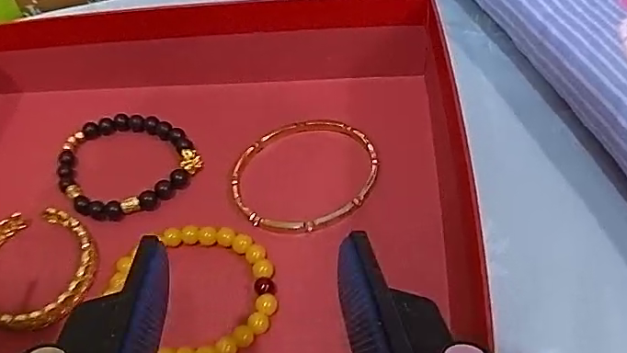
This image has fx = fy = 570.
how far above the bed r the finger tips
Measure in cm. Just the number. 7.1
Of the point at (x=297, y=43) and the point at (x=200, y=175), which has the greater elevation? point at (x=297, y=43)
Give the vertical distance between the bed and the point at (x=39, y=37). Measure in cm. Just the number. 3.5
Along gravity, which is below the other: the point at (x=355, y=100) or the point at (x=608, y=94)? point at (x=355, y=100)
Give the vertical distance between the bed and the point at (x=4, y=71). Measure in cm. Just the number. 1.5
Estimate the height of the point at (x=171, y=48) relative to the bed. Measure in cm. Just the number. 2.2
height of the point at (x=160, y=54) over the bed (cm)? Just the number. 2.0
